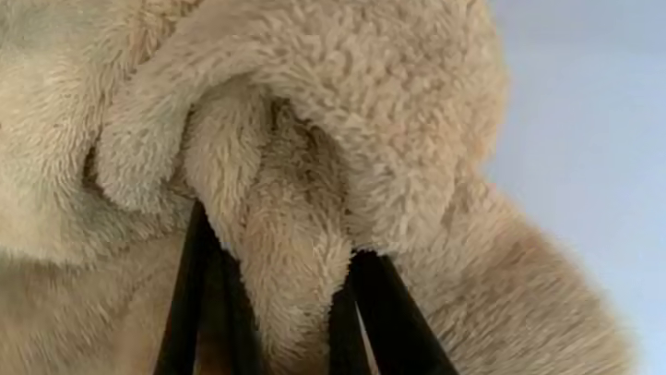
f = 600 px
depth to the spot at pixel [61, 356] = 5 in.
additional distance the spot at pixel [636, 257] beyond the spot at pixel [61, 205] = 2 in.
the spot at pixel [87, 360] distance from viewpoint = 5 in.
